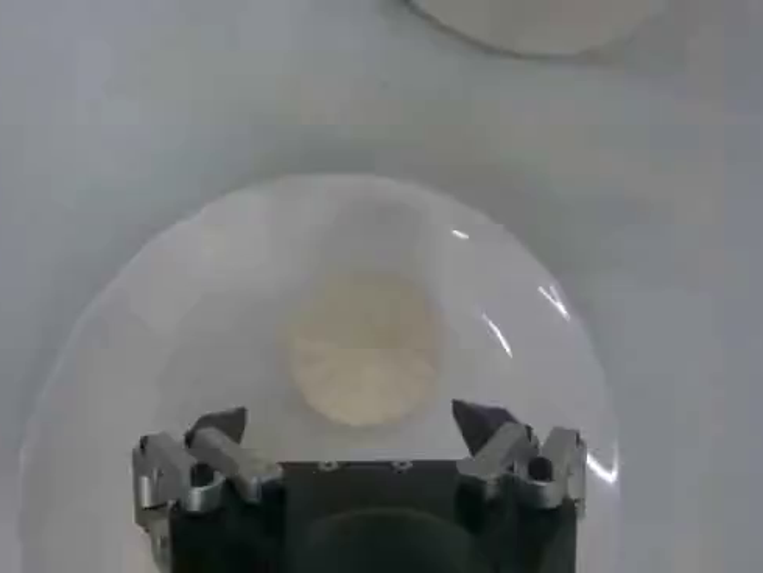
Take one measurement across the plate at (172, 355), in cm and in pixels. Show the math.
Actual size ≈ 28.8 cm
Edge pixels: (52, 373), (601, 373)
Size in the image = 601 - 52 = 549 px
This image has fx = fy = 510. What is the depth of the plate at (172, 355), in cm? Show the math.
Distance from the camera = focal length * actual size / size in the image = 510 * 28.8 / 549 = 26.8 cm
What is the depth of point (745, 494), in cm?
33.7
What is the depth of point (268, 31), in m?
0.282
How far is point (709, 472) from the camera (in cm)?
33.1
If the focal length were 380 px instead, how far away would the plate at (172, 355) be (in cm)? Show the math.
Distance from the camera = focal length * actual size / size in the image = 380 * 28.8 / 549 = 19.9 cm
